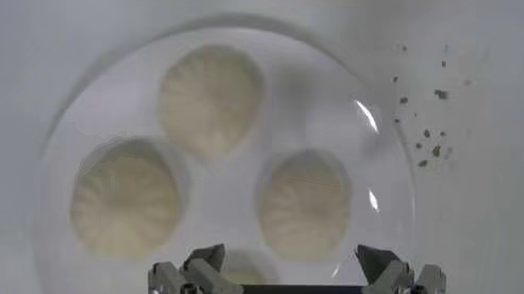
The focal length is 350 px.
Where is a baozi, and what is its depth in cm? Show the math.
Pixel: (213, 99)
Edges: (180, 144), (241, 52)
Size in the image = sqrt((241 - 180)^2 + (144 - 52)^2) = 110 px
Physical size ≈ 9.3 cm
Depth = focal length * physical size / size in the image = 350 * 9.3 / 110 = 29.6 cm
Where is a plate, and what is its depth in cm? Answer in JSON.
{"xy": [91, 111], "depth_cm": 27.2}
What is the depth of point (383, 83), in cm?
33.4
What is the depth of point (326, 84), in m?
0.31
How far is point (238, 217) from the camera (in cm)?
31.2
